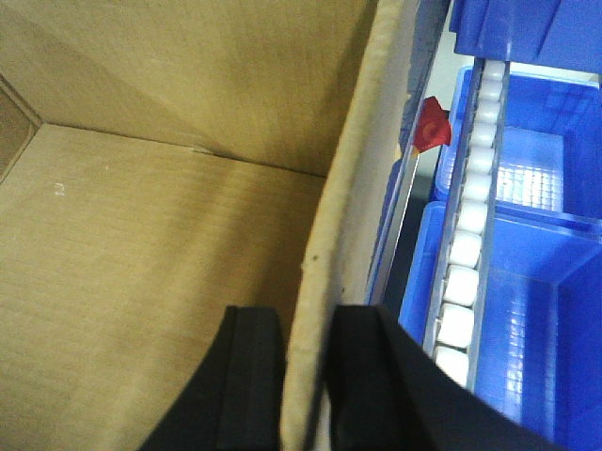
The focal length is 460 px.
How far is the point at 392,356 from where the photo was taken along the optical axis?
0.089 meters

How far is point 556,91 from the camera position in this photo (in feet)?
3.454

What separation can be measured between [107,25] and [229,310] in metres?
0.213

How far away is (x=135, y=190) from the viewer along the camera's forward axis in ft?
1.116

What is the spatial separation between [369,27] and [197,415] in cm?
17.6

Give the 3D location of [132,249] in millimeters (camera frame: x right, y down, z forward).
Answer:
(-114, 26, 315)

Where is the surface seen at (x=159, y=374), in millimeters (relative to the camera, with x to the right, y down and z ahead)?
(-82, 96, 273)

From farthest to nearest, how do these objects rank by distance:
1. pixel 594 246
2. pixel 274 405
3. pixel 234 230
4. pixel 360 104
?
pixel 594 246
pixel 234 230
pixel 360 104
pixel 274 405

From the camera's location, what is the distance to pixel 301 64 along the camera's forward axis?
0.776 feet

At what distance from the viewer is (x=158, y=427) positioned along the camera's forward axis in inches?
2.83

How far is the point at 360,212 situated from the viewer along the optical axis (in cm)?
12.9

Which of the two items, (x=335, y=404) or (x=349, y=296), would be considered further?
(x=349, y=296)

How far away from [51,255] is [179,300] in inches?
3.94

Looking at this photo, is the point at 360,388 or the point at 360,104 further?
the point at 360,104

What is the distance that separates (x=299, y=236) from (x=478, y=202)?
18.3 cm

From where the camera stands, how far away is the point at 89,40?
27.2 centimetres

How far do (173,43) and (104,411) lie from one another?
20.8cm

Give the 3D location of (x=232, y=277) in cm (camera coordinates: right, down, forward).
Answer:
(-4.4, 4.3, 29.9)

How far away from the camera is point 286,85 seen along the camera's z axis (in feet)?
0.839

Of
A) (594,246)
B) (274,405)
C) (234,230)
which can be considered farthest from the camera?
(594,246)

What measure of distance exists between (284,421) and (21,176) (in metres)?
0.356

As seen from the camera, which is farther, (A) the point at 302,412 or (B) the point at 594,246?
(B) the point at 594,246

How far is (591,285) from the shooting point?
0.866m
